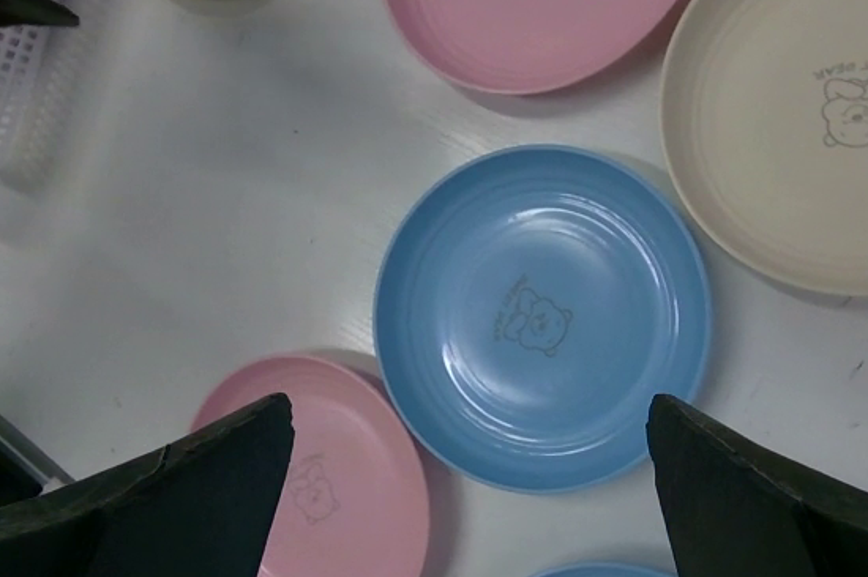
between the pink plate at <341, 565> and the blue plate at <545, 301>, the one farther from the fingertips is the pink plate.
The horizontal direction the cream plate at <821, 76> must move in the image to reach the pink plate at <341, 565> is left.
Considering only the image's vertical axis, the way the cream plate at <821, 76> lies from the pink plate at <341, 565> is up.
